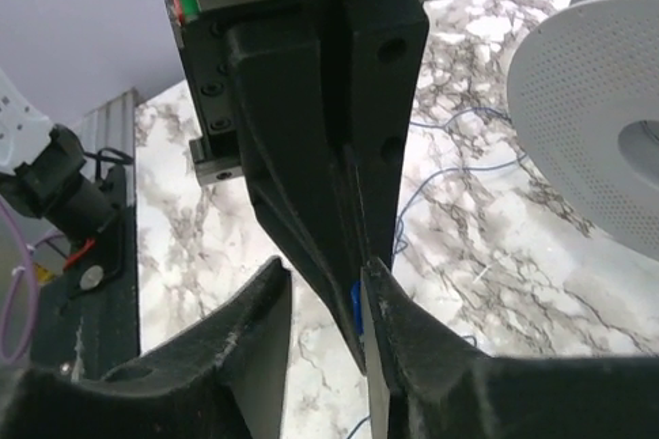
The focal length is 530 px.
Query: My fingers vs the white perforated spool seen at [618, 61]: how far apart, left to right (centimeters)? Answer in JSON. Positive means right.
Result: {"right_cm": 13.8}
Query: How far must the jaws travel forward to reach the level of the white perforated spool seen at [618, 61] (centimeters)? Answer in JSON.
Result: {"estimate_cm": 13.3}
